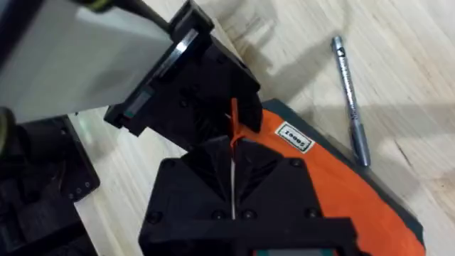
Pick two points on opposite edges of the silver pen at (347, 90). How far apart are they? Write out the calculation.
Physical span: about 14.1 cm
Opposite edges: (336, 36), (364, 165)
Span in pixels = sqrt((364 - 336)^2 + (165 - 36)^2) = 132 px
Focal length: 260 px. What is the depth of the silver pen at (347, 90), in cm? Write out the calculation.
Depth = focal length * physical span / span in pixels = 260 * 14.1 / 132 = 27.8 cm
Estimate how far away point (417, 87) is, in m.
0.264
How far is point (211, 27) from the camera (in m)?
0.169
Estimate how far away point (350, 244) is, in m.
0.095
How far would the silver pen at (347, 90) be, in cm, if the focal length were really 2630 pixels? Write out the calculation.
Depth = focal length * physical span / span in pixels = 2630 * 14.1 / 132 = 280.9 cm
